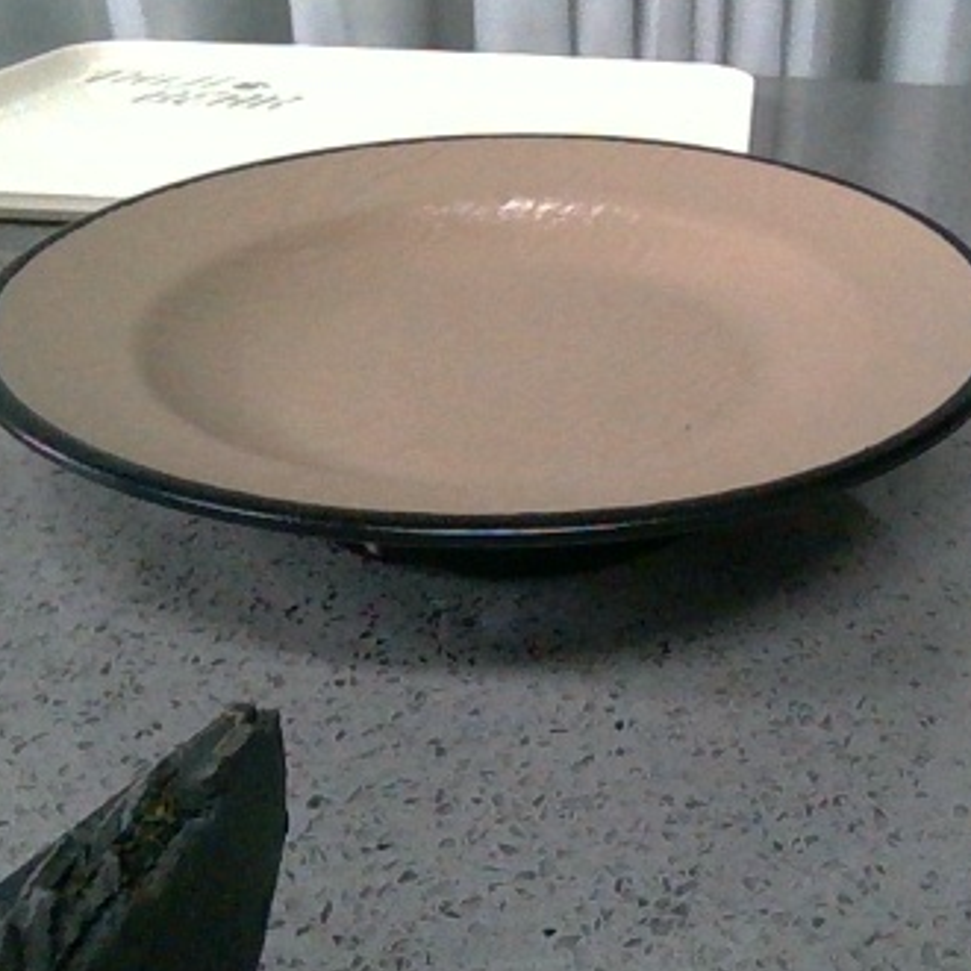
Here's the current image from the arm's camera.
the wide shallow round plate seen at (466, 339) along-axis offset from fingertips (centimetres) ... 20.9
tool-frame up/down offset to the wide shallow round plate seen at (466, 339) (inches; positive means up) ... -2.1
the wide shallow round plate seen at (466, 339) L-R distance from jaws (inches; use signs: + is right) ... -2.1
